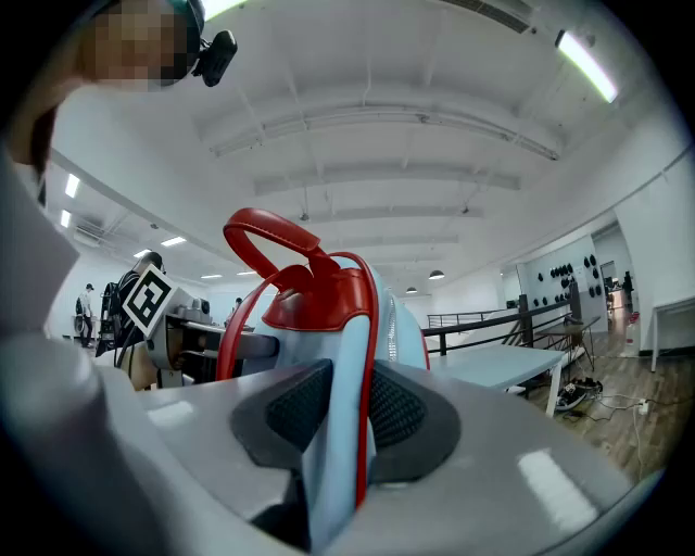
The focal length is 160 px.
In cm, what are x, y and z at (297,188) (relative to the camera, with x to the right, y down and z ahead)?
(-104.0, -179.9, 299.4)

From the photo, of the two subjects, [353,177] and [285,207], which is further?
[285,207]

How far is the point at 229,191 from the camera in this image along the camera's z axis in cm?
282.1

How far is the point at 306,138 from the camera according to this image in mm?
2066

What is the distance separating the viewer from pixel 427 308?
8.758 meters

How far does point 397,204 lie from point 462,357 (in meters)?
3.898

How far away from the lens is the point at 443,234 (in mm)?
5586

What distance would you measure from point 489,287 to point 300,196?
21.435 feet

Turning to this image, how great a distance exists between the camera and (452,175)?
276.5cm

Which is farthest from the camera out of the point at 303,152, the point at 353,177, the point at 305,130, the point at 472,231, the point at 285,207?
the point at 472,231

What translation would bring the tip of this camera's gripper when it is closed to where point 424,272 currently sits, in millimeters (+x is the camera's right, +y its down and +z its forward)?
(4010, -338, 8123)

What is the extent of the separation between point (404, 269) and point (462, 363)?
24.062 ft

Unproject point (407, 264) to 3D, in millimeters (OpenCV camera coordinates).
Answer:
(2941, -644, 7851)

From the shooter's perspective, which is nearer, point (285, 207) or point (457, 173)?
point (457, 173)

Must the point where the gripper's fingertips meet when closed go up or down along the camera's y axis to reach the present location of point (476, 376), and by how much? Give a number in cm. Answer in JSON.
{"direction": "down", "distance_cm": 65.0}

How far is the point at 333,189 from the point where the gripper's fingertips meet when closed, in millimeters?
3911

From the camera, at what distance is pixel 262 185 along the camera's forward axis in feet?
9.641

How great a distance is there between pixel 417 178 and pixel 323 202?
221.0 cm

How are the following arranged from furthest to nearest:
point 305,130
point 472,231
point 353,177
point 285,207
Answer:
point 472,231 > point 285,207 > point 353,177 > point 305,130

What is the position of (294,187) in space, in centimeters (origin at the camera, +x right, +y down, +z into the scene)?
(-108.2, -181.8, 297.7)

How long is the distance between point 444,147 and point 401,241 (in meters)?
3.778

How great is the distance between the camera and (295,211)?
12.999 feet

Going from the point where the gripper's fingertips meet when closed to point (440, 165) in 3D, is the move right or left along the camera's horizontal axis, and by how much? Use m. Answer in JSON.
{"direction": "right", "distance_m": 1.853}

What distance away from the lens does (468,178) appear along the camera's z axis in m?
2.744

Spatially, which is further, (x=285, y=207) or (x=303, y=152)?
(x=285, y=207)

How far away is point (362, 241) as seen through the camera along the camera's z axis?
5.894 metres

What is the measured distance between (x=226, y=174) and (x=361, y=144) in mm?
2537
